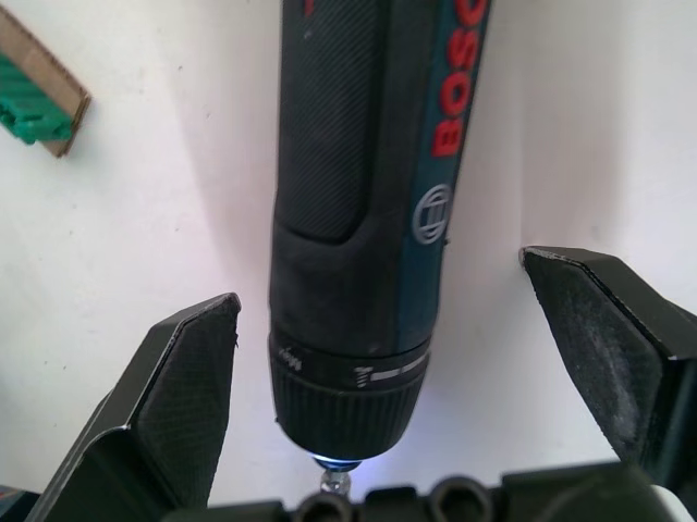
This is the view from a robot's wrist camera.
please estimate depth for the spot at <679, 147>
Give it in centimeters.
8.8 cm
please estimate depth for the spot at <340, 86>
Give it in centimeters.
6.5 cm
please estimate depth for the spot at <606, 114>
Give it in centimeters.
8.9 cm
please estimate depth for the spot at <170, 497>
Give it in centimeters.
6.5 cm
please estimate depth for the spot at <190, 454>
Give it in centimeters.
7.2 cm
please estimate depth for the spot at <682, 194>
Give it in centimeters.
9.1 cm
